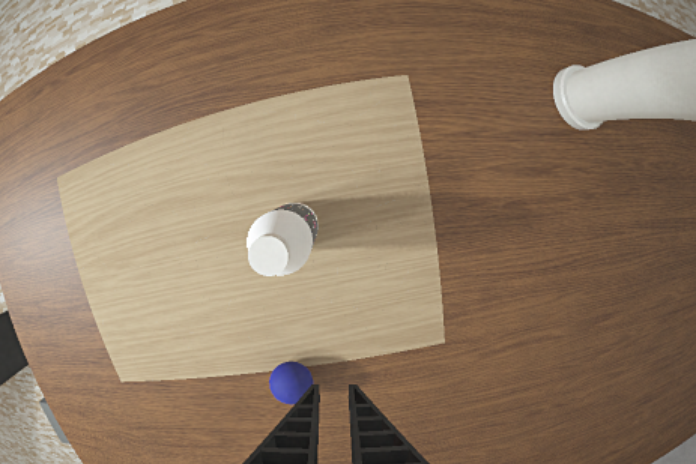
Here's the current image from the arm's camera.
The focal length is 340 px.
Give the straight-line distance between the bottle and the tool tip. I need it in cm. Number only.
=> 11.6
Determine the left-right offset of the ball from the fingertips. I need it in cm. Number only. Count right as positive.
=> -5.0
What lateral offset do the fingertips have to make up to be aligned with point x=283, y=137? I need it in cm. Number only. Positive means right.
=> -5.6
